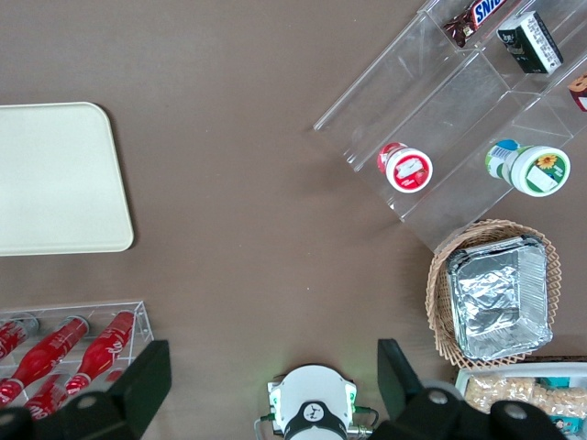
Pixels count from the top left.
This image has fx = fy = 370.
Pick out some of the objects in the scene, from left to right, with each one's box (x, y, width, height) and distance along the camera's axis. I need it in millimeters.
clear acrylic shelf: [314, 0, 273, 251]; 576 mm
red white container: [377, 142, 56, 51]; 429 mm
wicker basket: [426, 220, 135, 148]; 656 mm
foil tray: [447, 235, 105, 126]; 603 mm

